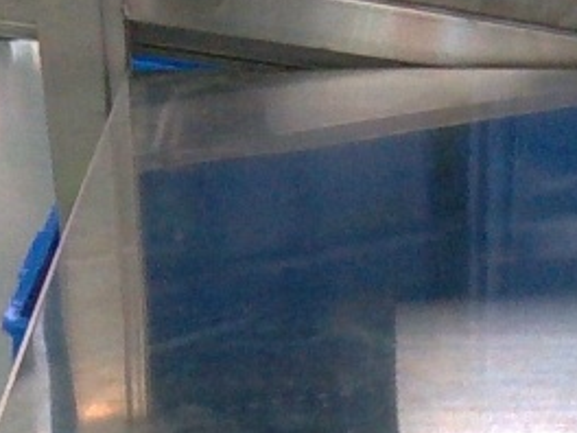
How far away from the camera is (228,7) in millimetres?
699

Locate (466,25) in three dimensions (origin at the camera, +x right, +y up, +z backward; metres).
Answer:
(0.137, 0.146, -0.720)

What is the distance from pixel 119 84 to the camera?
27.58 inches

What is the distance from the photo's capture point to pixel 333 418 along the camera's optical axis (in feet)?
0.886

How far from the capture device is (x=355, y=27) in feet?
2.339

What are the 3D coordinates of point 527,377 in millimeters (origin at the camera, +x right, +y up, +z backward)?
(81, -55, -295)

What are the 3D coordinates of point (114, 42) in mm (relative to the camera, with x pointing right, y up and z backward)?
(-133, 129, -684)

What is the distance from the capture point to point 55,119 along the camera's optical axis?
2.295 ft

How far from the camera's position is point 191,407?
0.274m

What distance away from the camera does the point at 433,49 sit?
0.725 meters

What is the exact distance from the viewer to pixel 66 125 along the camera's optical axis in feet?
2.296

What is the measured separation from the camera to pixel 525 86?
67.7 centimetres
